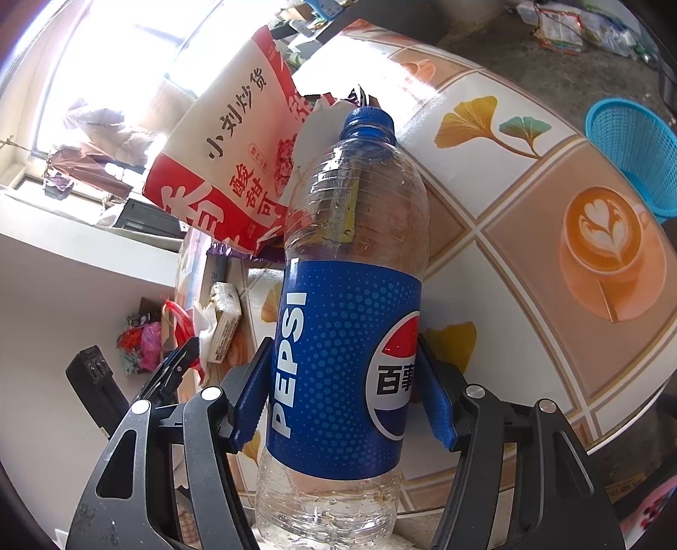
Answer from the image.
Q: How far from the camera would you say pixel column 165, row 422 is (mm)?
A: 61 millimetres, roughly.
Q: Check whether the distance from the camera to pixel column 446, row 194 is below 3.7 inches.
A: no
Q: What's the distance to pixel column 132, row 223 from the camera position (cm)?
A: Approximately 134.7 centimetres.
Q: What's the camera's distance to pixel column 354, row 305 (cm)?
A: Somewhere near 8.9 centimetres.
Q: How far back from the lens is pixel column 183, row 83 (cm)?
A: Looks like 130.9 centimetres.
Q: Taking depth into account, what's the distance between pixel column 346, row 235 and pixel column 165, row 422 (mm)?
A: They're about 94 millimetres apart.
